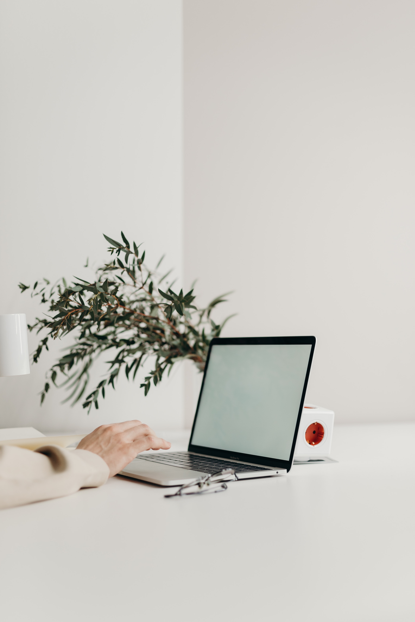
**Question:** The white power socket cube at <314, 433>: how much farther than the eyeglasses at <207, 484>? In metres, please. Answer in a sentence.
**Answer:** It's 0.19 m farther away.

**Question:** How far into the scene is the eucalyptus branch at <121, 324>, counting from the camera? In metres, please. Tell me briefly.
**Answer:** 1.49 m or so.

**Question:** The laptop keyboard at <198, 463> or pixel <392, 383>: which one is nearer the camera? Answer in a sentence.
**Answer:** It looks like the laptop keyboard at <198, 463> is nearer.

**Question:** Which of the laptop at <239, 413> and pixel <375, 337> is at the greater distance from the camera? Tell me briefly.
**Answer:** Looks like pixel <375, 337>.

